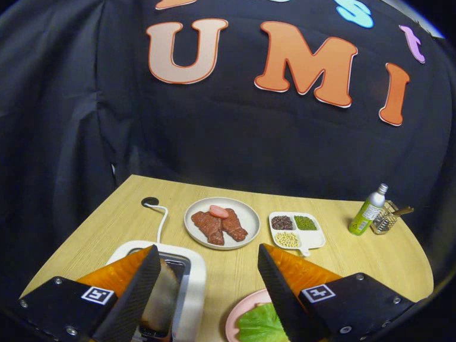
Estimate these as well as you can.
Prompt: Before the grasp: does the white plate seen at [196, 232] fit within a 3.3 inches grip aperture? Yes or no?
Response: no

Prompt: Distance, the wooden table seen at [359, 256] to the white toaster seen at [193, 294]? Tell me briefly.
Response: ~19.2 inches

